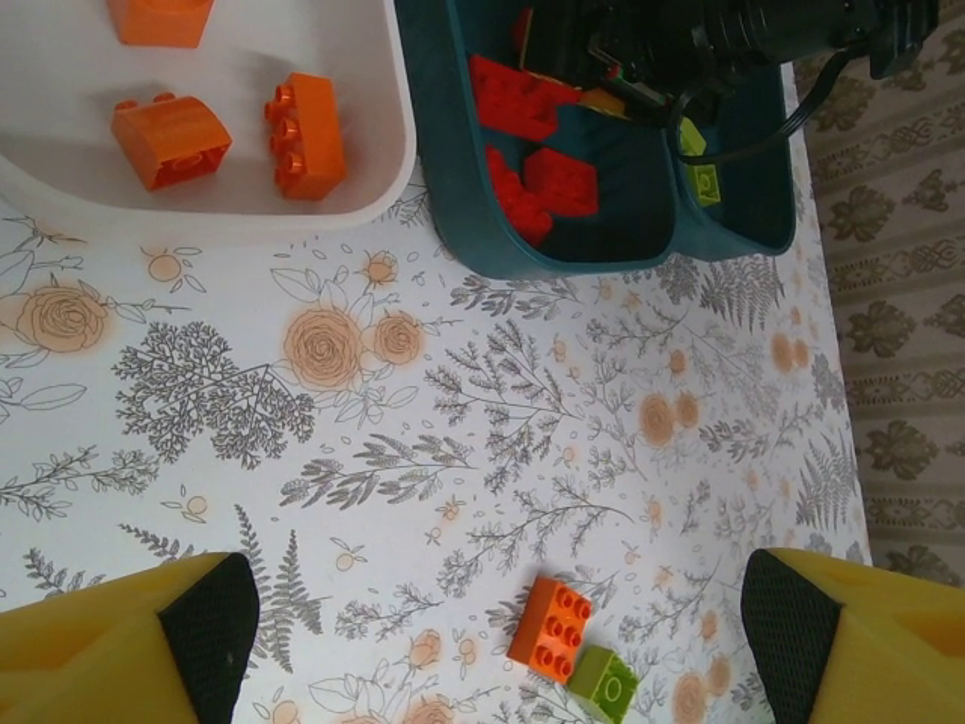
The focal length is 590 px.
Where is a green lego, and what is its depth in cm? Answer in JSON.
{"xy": [609, 684], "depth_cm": 35.2}
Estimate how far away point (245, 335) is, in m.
0.268
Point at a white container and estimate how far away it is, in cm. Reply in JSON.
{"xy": [386, 153], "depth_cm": 26.0}
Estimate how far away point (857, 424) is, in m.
0.704
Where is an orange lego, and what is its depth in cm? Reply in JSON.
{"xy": [554, 629], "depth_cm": 32.3}
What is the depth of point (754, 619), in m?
0.090
